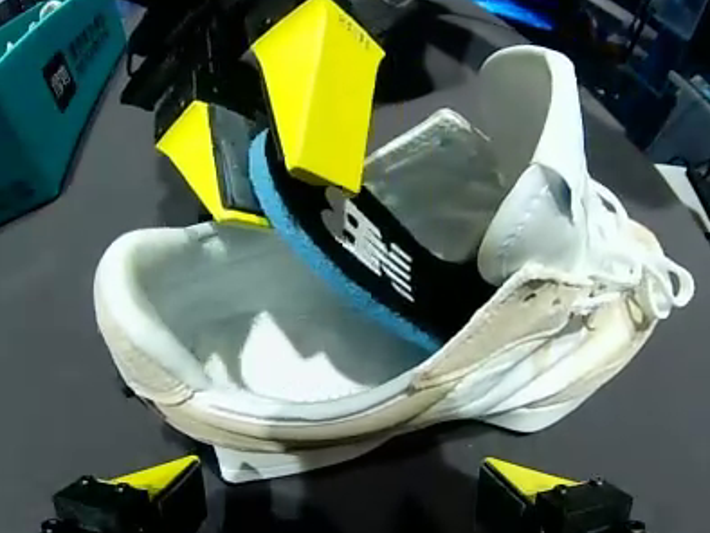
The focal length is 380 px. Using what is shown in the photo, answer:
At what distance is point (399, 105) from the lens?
328 mm

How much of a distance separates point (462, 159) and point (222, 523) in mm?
187

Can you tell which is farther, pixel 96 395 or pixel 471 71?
pixel 471 71

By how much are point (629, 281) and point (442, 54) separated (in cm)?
39.2

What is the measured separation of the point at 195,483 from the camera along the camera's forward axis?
0.085 metres

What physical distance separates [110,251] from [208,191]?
0.029 metres

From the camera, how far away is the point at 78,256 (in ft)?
0.742

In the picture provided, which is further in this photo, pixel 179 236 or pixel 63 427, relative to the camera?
pixel 63 427

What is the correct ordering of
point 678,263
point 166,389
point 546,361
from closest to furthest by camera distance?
point 166,389
point 546,361
point 678,263

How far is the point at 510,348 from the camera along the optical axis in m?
0.103

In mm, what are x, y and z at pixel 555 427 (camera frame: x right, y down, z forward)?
(111, 84, 174)

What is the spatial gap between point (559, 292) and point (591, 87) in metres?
3.053

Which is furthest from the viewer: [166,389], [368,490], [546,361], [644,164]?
[644,164]

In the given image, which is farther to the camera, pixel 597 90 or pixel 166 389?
pixel 597 90

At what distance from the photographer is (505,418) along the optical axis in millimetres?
161

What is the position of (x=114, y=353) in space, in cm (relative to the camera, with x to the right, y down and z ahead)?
(-6.2, 2.0, 8.2)

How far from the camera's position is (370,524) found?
147mm

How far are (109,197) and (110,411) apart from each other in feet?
0.573

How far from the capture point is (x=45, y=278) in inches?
8.49

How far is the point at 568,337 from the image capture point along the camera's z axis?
0.431ft

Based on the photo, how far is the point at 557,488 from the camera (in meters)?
0.064

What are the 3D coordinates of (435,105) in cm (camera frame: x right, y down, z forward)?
(7.4, -15.5, 33.3)

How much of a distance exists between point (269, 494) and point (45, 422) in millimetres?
150
